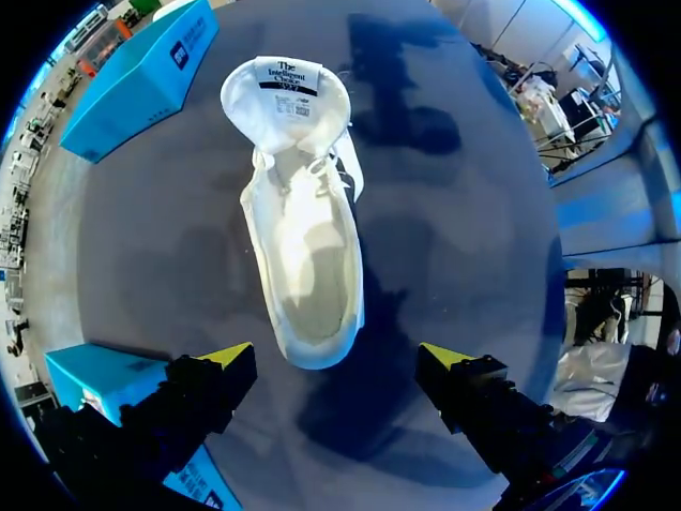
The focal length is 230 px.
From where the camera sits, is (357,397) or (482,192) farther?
(482,192)

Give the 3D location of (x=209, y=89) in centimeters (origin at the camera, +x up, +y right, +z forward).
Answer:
(29.5, -22.8, 26.7)

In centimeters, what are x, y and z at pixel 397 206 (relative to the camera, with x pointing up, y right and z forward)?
(5.7, 6.6, 25.3)

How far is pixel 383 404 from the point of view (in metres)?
0.231

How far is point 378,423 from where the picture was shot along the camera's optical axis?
0.747 feet

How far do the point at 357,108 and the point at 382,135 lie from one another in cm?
5.7

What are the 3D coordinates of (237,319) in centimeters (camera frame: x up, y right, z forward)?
(-7.4, -12.0, 23.6)

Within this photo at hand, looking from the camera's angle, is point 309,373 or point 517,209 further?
point 517,209

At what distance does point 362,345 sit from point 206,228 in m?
0.233

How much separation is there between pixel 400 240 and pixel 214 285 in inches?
8.83

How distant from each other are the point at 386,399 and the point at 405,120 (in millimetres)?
365

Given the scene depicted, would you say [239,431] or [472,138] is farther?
[472,138]

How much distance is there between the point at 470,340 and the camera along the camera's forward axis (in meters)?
0.241

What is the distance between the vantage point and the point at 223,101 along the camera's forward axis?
0.297 ft

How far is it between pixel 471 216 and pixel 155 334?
0.462m

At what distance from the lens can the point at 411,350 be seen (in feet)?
0.781

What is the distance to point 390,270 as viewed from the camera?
24.6 cm

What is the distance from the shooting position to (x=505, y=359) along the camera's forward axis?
0.783ft

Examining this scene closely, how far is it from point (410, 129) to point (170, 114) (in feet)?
1.322

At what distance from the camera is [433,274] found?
0.811 feet

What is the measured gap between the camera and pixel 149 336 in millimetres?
226
